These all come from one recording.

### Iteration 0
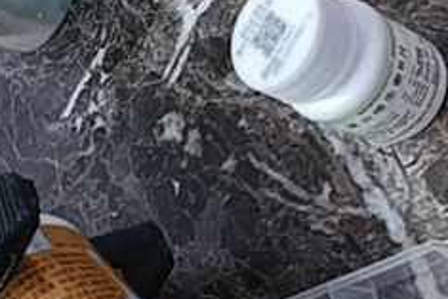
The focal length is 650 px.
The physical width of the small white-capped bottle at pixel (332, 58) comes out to 2.8 centimeters.

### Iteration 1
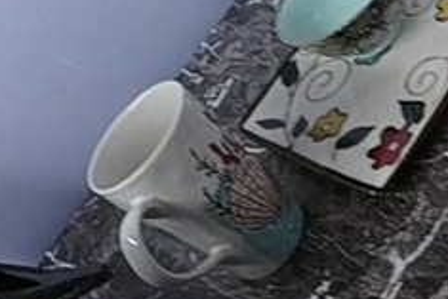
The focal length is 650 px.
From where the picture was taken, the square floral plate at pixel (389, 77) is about 49.9 centimeters away.
